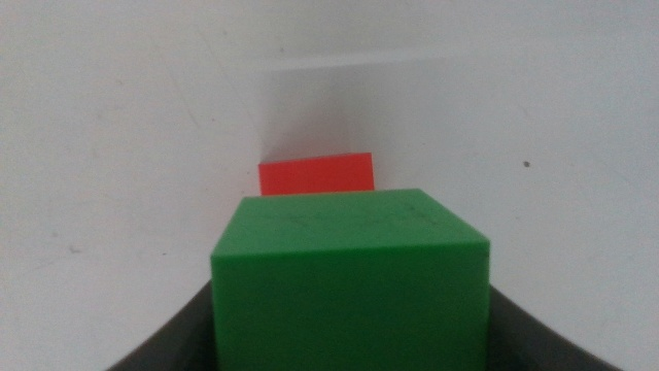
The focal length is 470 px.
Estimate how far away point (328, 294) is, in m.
0.095
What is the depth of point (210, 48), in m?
0.243
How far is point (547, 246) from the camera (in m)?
0.274
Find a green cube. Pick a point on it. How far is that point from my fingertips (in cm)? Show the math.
Where the fingertips would meet: pixel (344, 307), depth ≈ 11.9 cm
Green cube: pixel (351, 271), depth ≈ 9.6 cm
Ahead = object depth - fingertip depth = 9.6 - 11.9 = -2.3 cm
Right of the fingertips ≈ 0.1 cm
Down from the fingertips ≈ -1.3 cm
Straight-line distance = √(ahead² + right² + down²) = √((-2.3)² + 0.1² + (-1.3)²) = 2.6 cm
